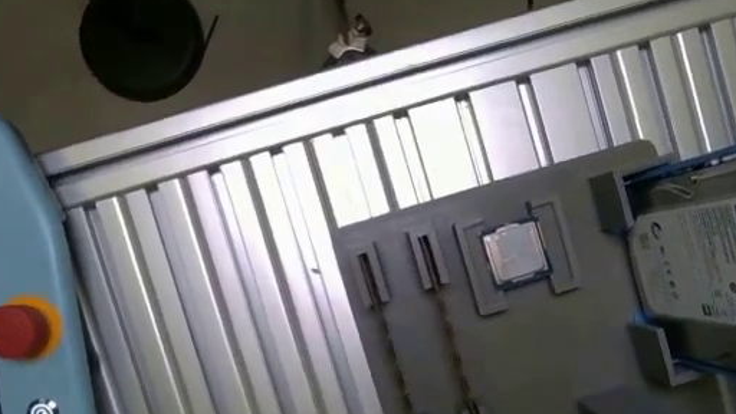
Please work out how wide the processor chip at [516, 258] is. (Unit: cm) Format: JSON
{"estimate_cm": 3.3}

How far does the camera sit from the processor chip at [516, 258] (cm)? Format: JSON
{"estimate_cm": 33.7}

